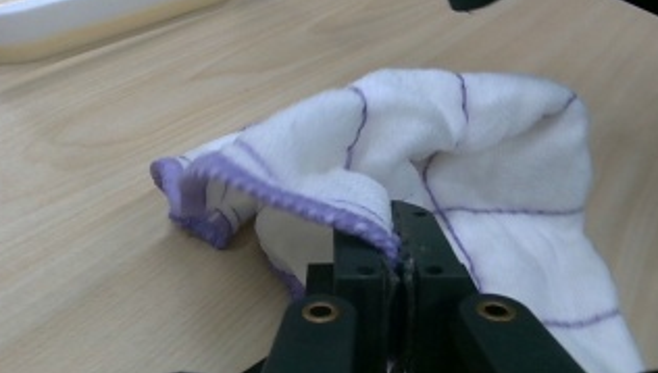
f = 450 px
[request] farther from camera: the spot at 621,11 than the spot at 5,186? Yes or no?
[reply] yes
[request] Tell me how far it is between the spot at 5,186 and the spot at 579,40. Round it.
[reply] roughly 36 cm
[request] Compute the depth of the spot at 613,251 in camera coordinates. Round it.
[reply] roughly 20 cm
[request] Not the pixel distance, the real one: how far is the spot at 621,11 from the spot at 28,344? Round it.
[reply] roughly 47 cm
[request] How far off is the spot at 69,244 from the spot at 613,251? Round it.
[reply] roughly 22 cm
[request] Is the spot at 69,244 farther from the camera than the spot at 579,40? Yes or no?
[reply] no
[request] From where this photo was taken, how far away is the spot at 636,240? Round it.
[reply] roughly 21 cm
